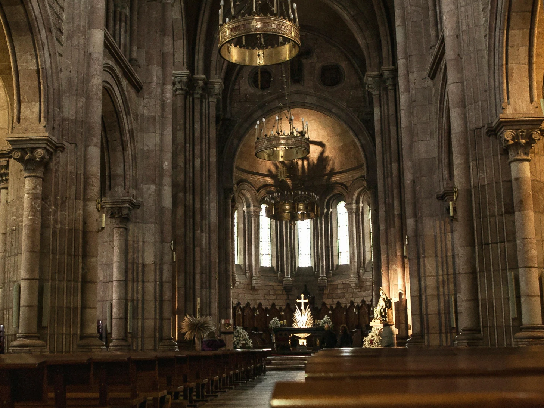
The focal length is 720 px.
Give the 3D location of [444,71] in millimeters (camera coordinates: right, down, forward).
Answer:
(3651, -2804, 15448)

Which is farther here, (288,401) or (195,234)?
(195,234)

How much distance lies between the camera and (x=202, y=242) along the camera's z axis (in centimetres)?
2403

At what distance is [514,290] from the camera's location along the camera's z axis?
1037 centimetres

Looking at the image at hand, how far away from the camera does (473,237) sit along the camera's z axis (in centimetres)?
1194

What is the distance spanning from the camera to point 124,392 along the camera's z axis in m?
6.90

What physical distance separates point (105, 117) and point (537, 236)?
10216 mm

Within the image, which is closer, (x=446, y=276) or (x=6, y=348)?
(x=6, y=348)

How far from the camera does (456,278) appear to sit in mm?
15287

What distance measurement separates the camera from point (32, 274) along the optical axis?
11422 mm

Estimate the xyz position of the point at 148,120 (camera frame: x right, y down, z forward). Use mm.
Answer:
(-3115, -2121, 18191)

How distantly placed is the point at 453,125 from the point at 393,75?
512 inches

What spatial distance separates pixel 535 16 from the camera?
10.7 meters

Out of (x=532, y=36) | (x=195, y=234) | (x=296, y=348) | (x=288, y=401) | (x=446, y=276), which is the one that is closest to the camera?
(x=288, y=401)

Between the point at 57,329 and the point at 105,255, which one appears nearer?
the point at 57,329

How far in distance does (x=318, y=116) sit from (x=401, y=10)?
1699 cm

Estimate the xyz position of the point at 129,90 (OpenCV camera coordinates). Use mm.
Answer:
(-3454, -2745, 17427)

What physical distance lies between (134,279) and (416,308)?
6.95m

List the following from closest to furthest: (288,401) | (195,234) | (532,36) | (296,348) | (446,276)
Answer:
1. (288,401)
2. (532,36)
3. (446,276)
4. (195,234)
5. (296,348)

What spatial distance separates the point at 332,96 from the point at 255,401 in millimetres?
24035

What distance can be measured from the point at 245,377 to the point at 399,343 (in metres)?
4.83

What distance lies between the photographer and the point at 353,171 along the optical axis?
36227mm

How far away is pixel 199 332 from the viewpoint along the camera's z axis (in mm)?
19717
